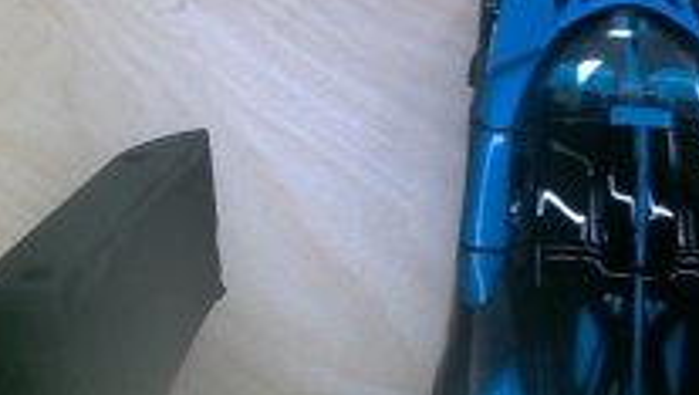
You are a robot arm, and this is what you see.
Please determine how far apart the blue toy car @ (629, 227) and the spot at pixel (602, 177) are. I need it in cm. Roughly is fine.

2

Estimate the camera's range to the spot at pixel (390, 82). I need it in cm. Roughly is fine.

18

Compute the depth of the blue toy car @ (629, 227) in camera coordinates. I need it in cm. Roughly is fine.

12

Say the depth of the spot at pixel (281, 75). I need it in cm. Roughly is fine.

19

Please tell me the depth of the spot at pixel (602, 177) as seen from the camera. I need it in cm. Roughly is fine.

13

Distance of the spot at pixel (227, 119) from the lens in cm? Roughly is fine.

18

